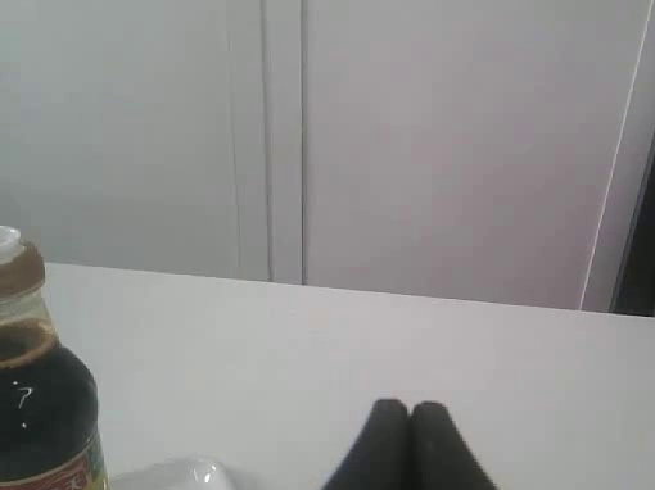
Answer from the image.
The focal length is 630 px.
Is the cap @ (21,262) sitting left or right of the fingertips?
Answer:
Left.
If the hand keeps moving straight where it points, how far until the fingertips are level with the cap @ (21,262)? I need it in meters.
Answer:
0.154 m.
